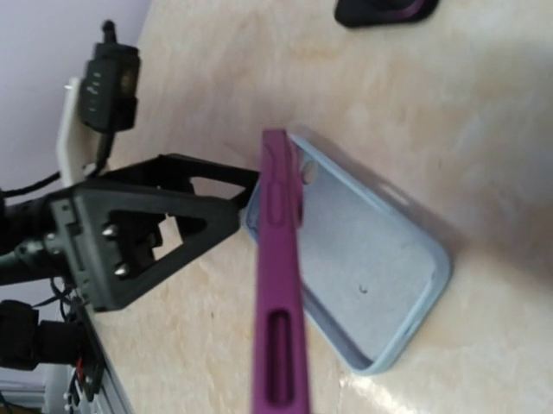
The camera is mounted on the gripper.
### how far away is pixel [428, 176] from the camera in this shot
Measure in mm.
around 206mm

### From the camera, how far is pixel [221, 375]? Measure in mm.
around 312mm

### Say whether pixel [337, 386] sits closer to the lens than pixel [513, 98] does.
no

